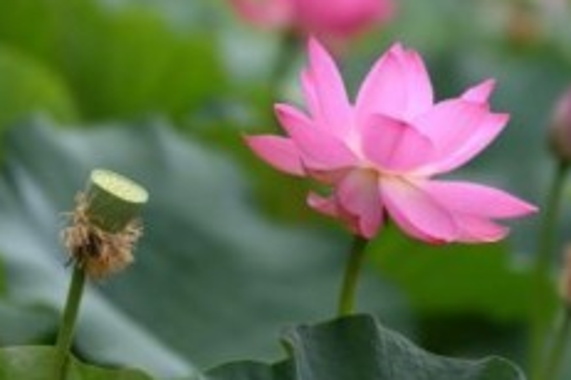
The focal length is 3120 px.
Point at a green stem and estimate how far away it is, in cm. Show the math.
Pixel: (545, 260)
Opposite edges: (532, 371), (559, 159)
Size in pixels = √((559 - 532)² + (371 - 159)²) = 214 px
Physical size ≈ 15.9 cm
Depth = focal length × physical size / size in pixels = 3120 × 15.9 / 214 = 231.8 cm
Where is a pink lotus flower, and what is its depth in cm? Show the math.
Pixel: (391, 151)
Opposite edges: (280, 104), (535, 210)
Size in pixels = √((535 - 280)² + (210 - 104)²) = 276 px
Physical size ≈ 16.4 cm
Depth = focal length × physical size / size in pixels = 3120 × 16.4 / 276 = 185.4 cm
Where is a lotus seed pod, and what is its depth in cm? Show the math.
Pixel: (105, 225)
Opposite edges: (90, 277), (119, 176)
Size in pixels = √((119 - 90)² + (277 - 176)²) = 105 px
Physical size ≈ 5.9 cm
Depth = focal length × physical size / size in pixels = 3120 × 5.9 / 105 = 175.3 cm
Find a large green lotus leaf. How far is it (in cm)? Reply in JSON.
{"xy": [176, 257], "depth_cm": 238.3}
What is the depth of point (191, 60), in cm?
286.1
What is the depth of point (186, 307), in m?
2.332
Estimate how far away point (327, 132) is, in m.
1.834
